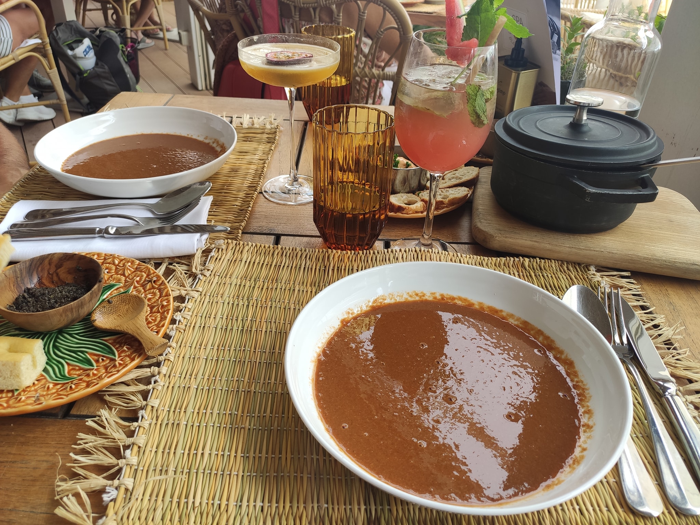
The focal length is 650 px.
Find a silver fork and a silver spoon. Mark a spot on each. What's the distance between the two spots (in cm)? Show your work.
Silver fork: pixel (110, 215), depth ~ 61.6 cm
Silver spoon: pixel (629, 457), depth ~ 44.0 cm
Difference in the image plane ~ 45.4 cm
Depth difference = 61.6 - 44.0 = 17.6 cm
Straight-line distance = sqrt(difference in the image plane**2 + depth difference**2) = sqrt(45.4**2 + 17.6**2) = 48.7 cm
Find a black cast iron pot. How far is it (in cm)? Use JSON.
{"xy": [573, 166], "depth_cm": 59.6}
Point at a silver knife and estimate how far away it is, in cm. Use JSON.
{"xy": [113, 230], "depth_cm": 59.6}
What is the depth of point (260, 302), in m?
0.555
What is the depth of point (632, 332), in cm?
52.3
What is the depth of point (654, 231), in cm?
65.7
